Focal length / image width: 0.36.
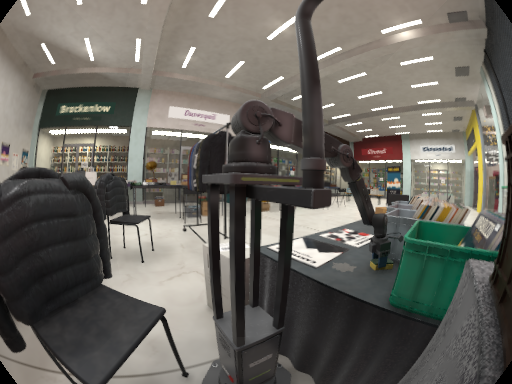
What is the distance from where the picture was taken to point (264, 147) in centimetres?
40.9

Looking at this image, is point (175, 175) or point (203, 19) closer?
point (203, 19)

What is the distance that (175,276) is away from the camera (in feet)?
4.936

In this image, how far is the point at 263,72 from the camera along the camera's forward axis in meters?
5.690

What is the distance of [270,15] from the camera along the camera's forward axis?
2.928 meters

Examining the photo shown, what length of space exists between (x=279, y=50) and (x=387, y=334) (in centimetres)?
615.2

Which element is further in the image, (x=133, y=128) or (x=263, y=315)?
(x=133, y=128)

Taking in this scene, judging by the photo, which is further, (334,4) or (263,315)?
(334,4)

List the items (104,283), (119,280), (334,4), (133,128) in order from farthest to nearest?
(133,128) → (334,4) → (119,280) → (104,283)

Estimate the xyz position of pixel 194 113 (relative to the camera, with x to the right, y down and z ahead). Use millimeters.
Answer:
(-2601, -3320, 7037)

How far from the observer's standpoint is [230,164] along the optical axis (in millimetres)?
400

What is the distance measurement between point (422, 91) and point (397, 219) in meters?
8.354

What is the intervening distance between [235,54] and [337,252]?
6.022 m

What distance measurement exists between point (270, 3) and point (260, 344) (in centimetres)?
505.3

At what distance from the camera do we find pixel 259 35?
371.2 centimetres

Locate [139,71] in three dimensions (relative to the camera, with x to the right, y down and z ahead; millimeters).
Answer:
(-4098, -4238, 4607)

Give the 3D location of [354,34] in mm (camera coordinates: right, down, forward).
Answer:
(2569, -4108, 3072)

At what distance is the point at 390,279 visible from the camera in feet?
1.679

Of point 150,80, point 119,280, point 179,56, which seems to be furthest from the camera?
point 150,80

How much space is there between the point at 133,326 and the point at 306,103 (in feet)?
2.284

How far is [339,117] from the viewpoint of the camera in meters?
9.500

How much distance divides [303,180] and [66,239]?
0.744 metres

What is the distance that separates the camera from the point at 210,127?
749.5cm
